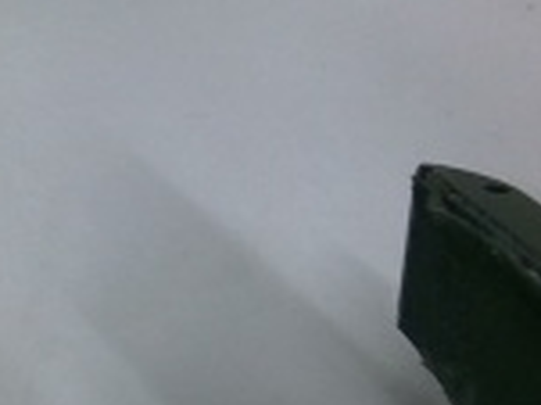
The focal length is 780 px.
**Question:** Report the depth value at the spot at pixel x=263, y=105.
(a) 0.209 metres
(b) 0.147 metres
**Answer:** (b) 0.147 metres

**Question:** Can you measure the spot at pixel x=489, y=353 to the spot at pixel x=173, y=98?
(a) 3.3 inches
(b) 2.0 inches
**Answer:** (a) 3.3 inches

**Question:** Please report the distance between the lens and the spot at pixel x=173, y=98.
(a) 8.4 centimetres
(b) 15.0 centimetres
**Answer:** (b) 15.0 centimetres

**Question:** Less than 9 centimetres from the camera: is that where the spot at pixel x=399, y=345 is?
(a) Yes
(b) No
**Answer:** (b) No

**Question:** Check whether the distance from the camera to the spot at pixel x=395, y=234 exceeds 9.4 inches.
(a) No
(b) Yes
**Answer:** (a) No

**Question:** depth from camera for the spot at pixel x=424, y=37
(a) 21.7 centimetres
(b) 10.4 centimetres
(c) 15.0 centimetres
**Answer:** (c) 15.0 centimetres

